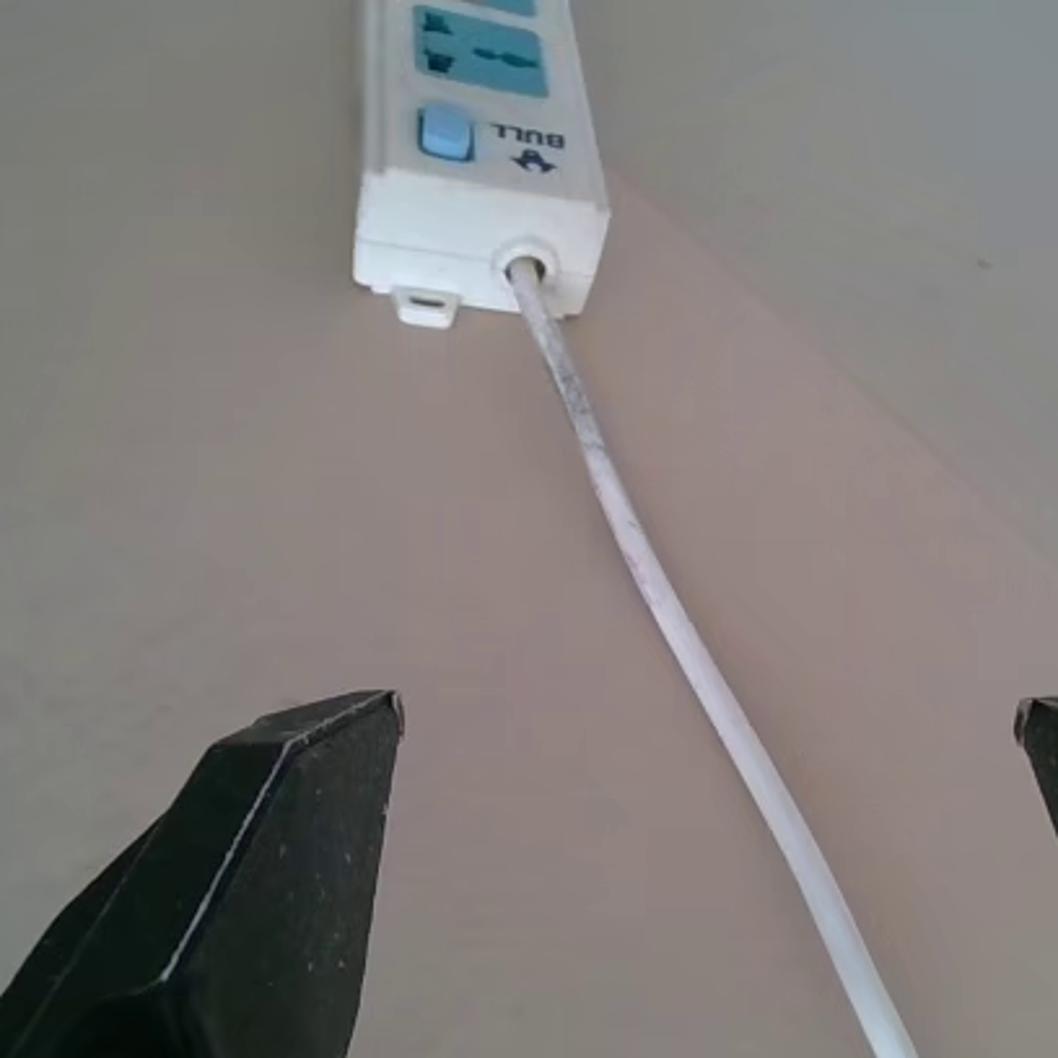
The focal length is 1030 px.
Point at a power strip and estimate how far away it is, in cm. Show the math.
Position in the image: (481, 156)
Edges: (364, 163), (597, 163)
Apparent span = 597 - 364 = 233 px
Actual span: about 6.1 cm
Depth = focal length * actual span / apparent span = 1030 * 6.1 / 233 = 27.0 cm
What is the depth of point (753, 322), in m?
0.313
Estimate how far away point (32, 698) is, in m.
0.181
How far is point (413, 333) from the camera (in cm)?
26.3
